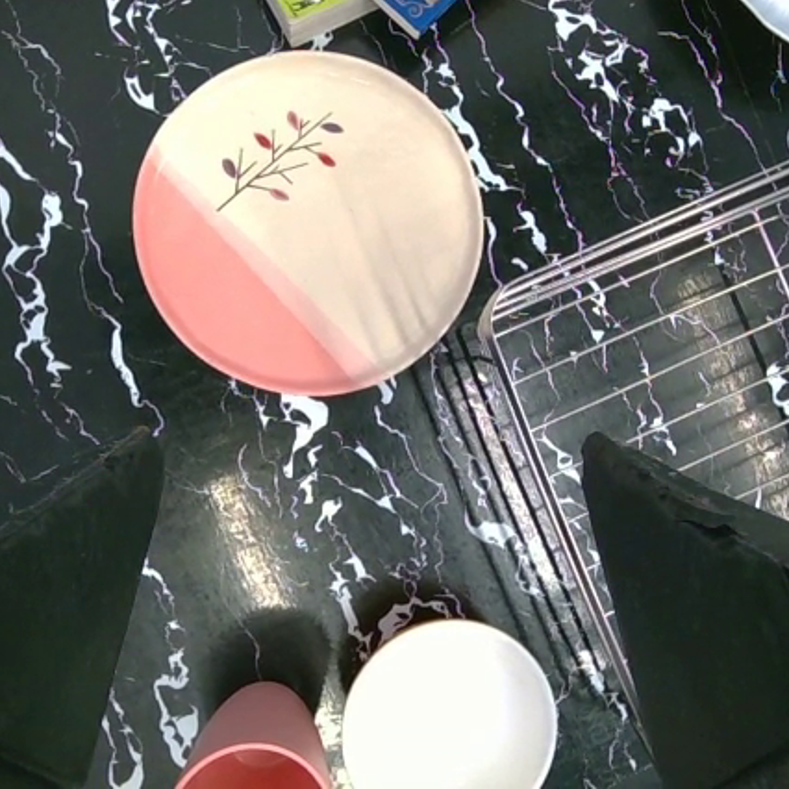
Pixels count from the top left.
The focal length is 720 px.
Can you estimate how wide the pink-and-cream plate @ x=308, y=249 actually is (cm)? 20.8 cm
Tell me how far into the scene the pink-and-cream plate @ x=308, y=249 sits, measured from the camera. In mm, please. 439 mm
